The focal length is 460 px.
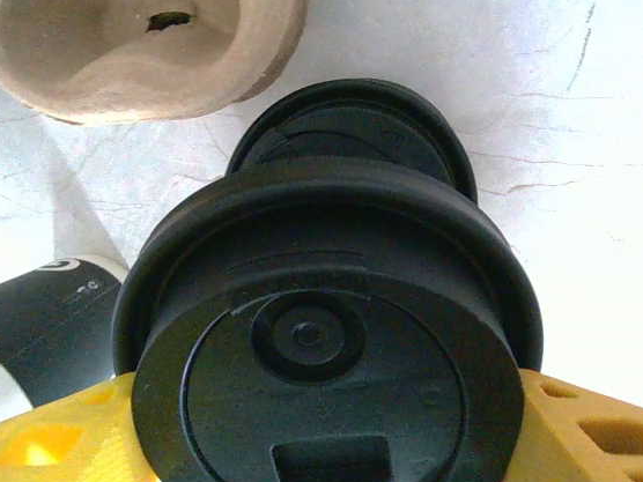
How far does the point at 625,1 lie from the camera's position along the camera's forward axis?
16.5 cm

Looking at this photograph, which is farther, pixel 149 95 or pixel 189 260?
pixel 149 95

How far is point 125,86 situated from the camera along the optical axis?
13.6 centimetres

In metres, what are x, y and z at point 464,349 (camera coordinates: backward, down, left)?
(-0.070, 0.017, -0.022)

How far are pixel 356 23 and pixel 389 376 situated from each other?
0.16 metres

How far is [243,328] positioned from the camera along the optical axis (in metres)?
0.07

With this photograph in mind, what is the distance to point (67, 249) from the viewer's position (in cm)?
25.7

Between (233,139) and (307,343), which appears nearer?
(307,343)

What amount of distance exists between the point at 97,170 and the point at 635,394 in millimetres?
292

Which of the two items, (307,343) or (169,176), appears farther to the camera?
(169,176)

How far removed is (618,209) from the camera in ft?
0.63

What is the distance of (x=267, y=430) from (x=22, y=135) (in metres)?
0.23

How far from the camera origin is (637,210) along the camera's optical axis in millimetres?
191

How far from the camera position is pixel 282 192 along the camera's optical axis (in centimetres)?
7.3

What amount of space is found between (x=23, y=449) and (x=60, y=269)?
180mm

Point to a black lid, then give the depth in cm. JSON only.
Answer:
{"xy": [326, 299], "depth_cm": 7.0}

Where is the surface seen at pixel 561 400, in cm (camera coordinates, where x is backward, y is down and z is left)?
(-7.6, 2.7, -4.0)

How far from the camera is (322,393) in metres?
0.07
